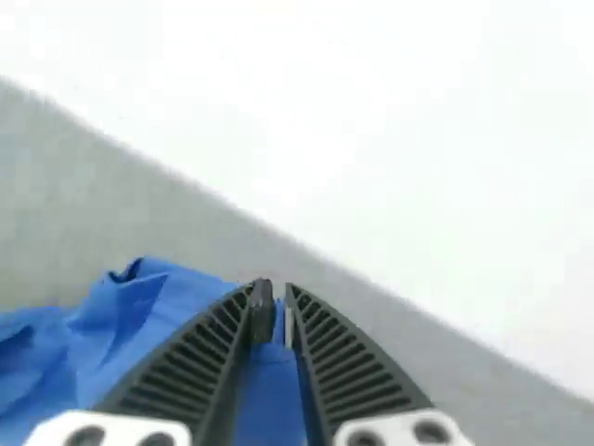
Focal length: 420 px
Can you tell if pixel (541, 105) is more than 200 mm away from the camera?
yes
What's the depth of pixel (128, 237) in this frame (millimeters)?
427 mm
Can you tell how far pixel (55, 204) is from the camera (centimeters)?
41.5 cm
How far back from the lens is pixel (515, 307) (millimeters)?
492 mm
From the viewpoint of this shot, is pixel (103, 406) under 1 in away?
no
